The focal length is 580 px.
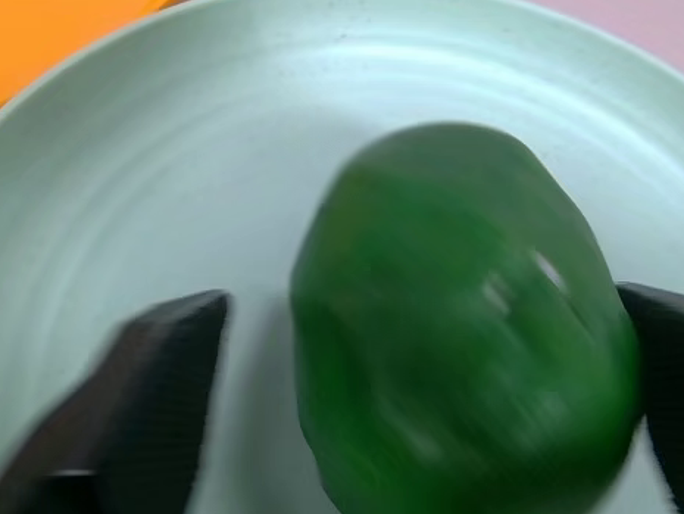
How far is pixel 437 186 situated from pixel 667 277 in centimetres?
8.5

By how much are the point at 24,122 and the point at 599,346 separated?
114 mm

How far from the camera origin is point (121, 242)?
4.95 inches

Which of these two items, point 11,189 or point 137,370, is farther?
point 11,189

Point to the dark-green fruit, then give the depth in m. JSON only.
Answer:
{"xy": [467, 346], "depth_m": 0.071}

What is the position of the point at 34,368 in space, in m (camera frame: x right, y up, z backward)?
(-0.058, -0.021, -0.110)

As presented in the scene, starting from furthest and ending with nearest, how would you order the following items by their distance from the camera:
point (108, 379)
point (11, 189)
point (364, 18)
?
point (364, 18) > point (11, 189) > point (108, 379)

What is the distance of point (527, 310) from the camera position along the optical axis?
73 millimetres

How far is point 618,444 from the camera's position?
75mm

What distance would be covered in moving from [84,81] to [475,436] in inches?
4.29

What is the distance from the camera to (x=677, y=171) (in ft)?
0.50

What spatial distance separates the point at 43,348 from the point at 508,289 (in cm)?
8.9

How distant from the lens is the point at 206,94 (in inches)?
5.61

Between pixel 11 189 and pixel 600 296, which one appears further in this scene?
pixel 11 189

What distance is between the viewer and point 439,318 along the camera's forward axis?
2.89 inches

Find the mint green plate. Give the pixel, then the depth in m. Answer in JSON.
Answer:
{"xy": [93, 186], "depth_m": 0.127}

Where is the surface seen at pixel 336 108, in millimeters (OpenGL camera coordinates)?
(-1, 38, -151)

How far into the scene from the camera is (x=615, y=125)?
156 mm

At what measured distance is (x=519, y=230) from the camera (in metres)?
0.08
